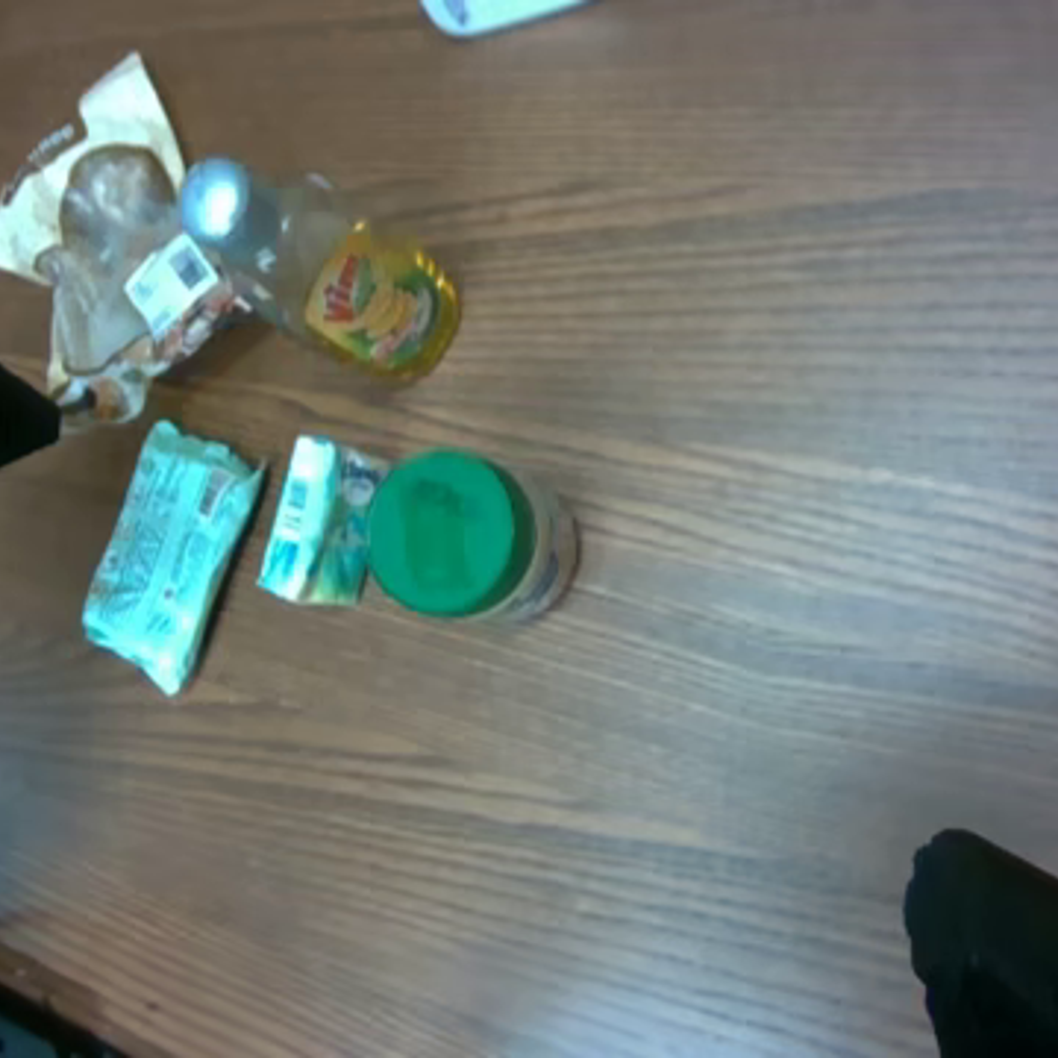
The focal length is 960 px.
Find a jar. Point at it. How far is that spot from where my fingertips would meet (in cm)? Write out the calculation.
Where the fingertips would meet: at (453, 874), depth ~ 9.5 cm
Jar: at (474, 553), depth ~ 36.5 cm
Ahead = object depth - fingertip depth = 36.5 - 9.5 = 27.0 cm
Right of the fingertips ~ 0.7 cm
Down from the fingertips ~ -2.4 cm
Straight-line distance = sqrt(ahead**2 + right**2 + down**2) = sqrt(27.0**2 + 0.7**2 + (-2.4)**2) = 27.1 cm
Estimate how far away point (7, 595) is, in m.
0.584
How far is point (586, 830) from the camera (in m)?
0.419
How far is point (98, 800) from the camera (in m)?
0.537
